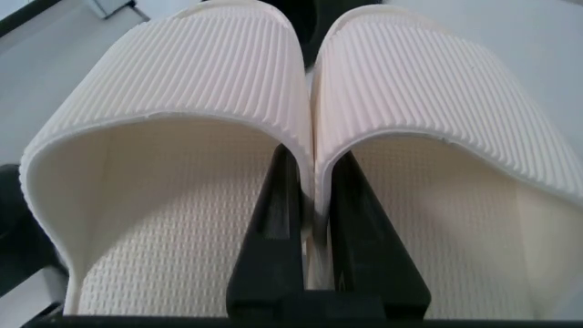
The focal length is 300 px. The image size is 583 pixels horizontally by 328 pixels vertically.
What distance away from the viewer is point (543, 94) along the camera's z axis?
0.238m

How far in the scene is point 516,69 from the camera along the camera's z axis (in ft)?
0.833
